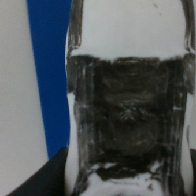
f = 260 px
**Say how much deeper the spot at pixel column 195, row 57 sits than the spot at pixel column 110, row 165. Use a full sentence.**
How much farther the spot at pixel column 195, row 57 is than the spot at pixel column 110, row 165 from the camera: 4.0 in.

**What depth would a depth sensor at the camera report for the shoe located at column 127, row 108? Use a full sentence.**
Seen from the camera, the shoe located at column 127, row 108 lies at a depth of 3.1 in.

**Camera distance of the spot at pixel column 165, row 192? Use a full sentence.**
The spot at pixel column 165, row 192 sits 3.0 in from the camera.

**Estimate the distance between the camera and the spot at pixel column 78, row 117. Use a full sentence.**
Looking through the camera, the spot at pixel column 78, row 117 is about 3.3 in away.

**how far away is the spot at pixel column 149, row 86 from the shoe located at column 127, row 108
Use a full sentence.**
A straight line from the shoe located at column 127, row 108 to the spot at pixel column 149, row 86 would be 0.4 in long.

